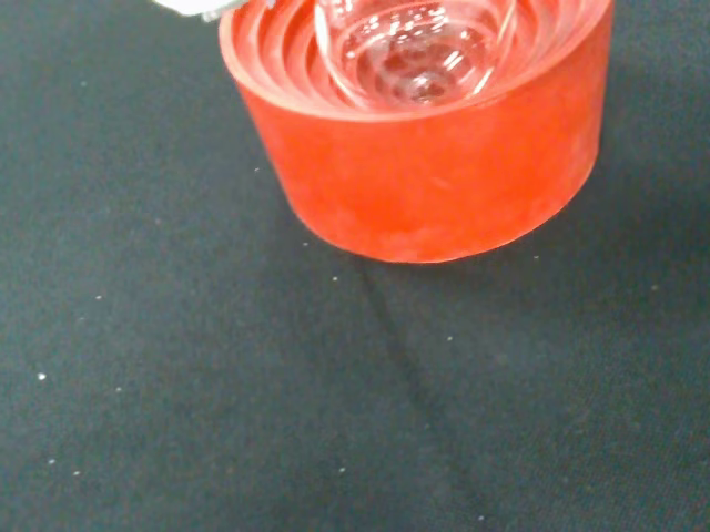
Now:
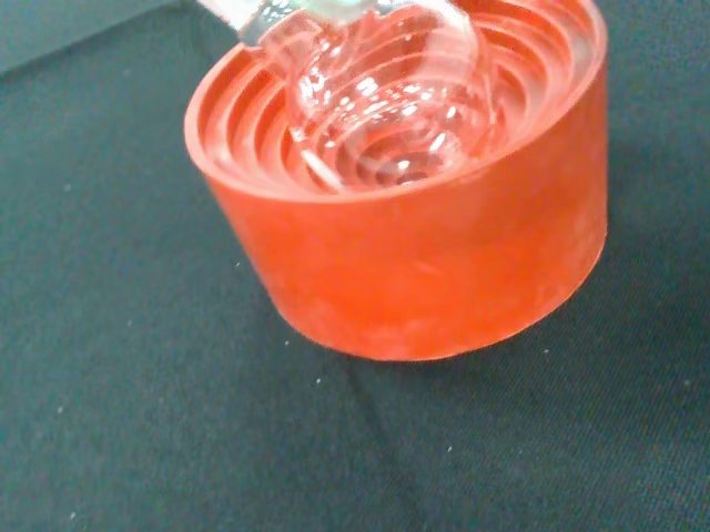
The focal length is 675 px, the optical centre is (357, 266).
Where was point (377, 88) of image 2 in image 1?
[401, 5]
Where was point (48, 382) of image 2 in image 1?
[85, 272]
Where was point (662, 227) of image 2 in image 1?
[647, 149]
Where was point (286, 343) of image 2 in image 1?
[305, 244]
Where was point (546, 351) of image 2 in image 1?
[536, 258]
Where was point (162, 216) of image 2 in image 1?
[179, 119]
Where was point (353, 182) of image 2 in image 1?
[372, 95]
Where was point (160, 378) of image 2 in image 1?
[190, 271]
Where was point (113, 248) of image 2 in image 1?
[134, 149]
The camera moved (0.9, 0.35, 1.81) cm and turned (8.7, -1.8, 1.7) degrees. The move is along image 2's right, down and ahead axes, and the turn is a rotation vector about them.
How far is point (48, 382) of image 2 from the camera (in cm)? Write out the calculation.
In image 1: (85, 272)
Lens distortion: small
With the camera's turn undone = (85, 272) rotated by (-8.7, 1.8, -1.7) degrees = (108, 383)
Disparity in x = 108 - 48 = 60 px
Pixels from centre = 108 - 357 = -249 px
Depth = (focal length · move right - pixels from centre · move ahead) / disparity = (675 · 0.9 - (-249) · 1.81) / 60 = (607.5 - (-450.69)) / 60 = 1058.19 / 60 = 17.6 cm
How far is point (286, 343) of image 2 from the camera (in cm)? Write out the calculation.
In image 1: (305, 244)
Lens distortion: small
With the camera's turn undone = (305, 244) rotated by (-8.7, 1.8, -1.7) degrees = (327, 348)
Disparity in x = 327 - 286 = 41 px
Pixels from centre = 327 - 357 = -30 px
Depth = (focal length · move right - pixels from centre · move ahead) / disparity = (675 · 0.9 - (-30) · 1.81) / 41 = (607.5 - (-54.3)) / 41 = 661.8 / 41 = 16.1 cm
